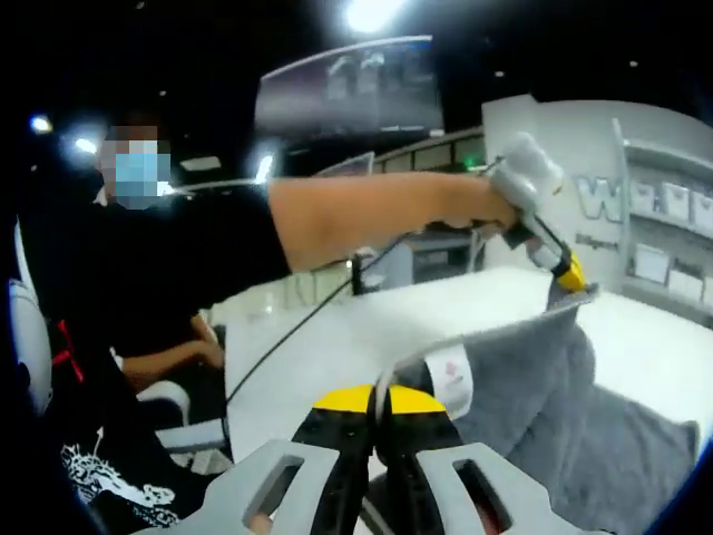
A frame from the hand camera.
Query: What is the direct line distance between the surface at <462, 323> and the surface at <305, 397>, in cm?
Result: 35.0 cm
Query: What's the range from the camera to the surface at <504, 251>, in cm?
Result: 240.8 cm
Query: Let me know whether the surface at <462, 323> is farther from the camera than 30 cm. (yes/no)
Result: yes
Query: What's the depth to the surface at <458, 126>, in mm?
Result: 3083 mm
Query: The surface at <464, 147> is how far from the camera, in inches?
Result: 125.5 in
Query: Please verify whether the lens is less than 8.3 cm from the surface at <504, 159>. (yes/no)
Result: no
